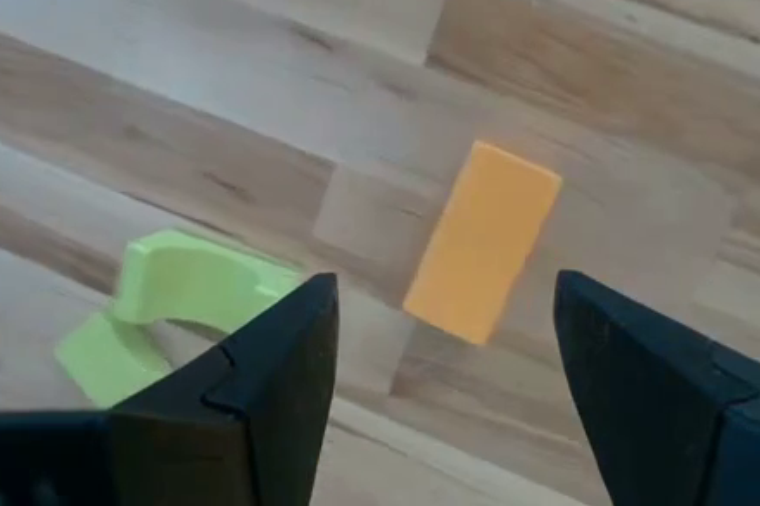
### Within the frame, could more equal-width items be lined up side by side to the left of the orange block at (505,189) than to its right?
yes

### If tape were laid horizontally from the left edge of the picture, which would it reach only using more tape, the yellow-green block at (109,356) or the orange block at (505,189)?
the orange block

### Would the yellow-green block at (109,356) have to move rightward in the picture to reach its centre?
yes

### After a quarter turn clockwise of the image, which of the orange block at (505,189) or the yellow-green block at (109,356) lies closer to the right edge?
the orange block

